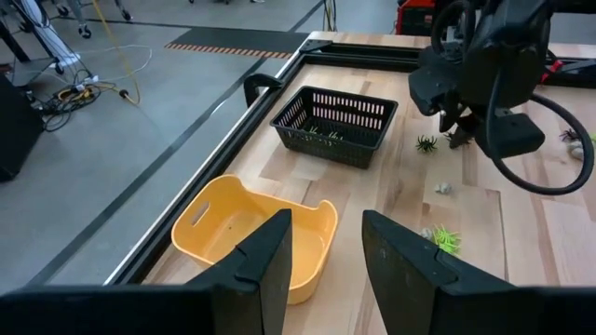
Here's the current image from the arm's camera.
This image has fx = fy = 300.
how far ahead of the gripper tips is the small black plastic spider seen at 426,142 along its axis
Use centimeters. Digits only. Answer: 32.9
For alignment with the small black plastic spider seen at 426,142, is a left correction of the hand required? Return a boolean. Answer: False
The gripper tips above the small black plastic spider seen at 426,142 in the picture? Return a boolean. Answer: False
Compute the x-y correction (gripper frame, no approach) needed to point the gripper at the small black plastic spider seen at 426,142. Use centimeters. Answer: right: 17.2, down: 5.7
